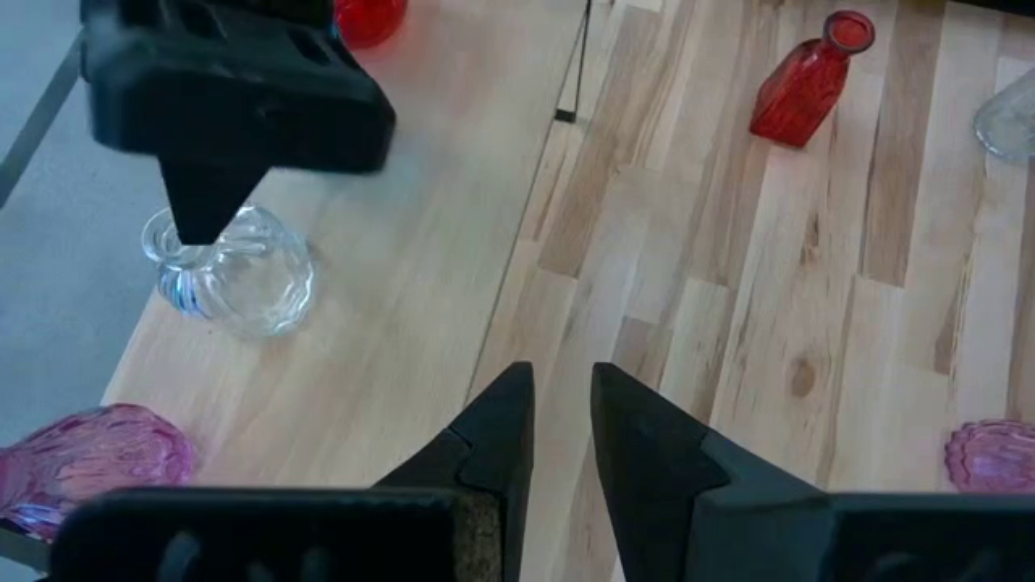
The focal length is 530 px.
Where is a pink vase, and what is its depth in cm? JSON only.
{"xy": [114, 447], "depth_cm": 23.4}
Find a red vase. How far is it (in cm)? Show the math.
Position in the image: (799, 91)
Opposite edges: (786, 57), (838, 95)
Size in the image = √((838 - 786)² + (95 - 57)²) = 64 px
Real size ≈ 5.3 cm
Depth = focal length · real size / size in the image = 530 · 5.3 / 64 = 43.9 cm
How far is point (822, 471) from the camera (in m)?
0.41
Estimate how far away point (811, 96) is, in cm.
42.5
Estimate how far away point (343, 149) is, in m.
0.13
